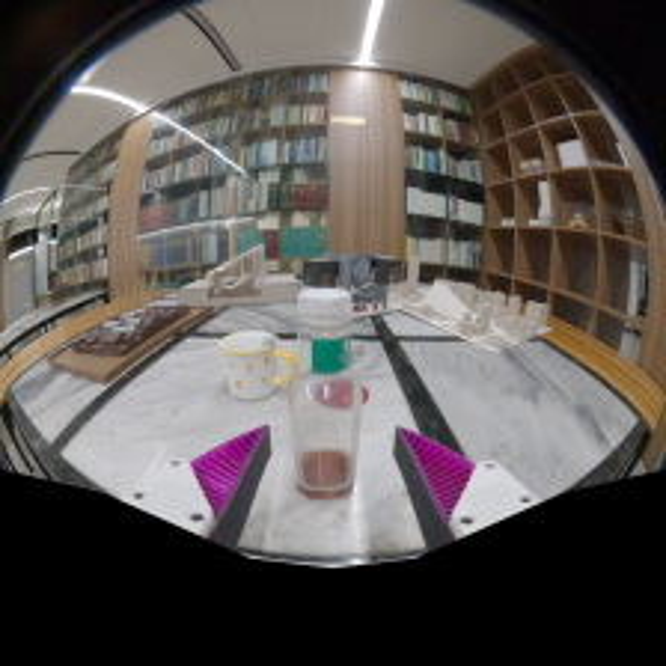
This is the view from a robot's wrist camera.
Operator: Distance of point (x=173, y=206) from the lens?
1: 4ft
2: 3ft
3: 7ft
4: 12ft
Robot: 3
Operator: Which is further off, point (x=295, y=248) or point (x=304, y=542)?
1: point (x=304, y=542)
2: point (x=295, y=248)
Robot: 2
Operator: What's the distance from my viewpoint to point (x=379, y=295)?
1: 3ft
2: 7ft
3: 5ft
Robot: 1
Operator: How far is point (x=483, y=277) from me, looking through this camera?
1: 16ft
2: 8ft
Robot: 2
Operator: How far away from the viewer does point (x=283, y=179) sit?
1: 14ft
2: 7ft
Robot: 2
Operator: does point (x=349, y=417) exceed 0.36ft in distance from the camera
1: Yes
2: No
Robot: 1
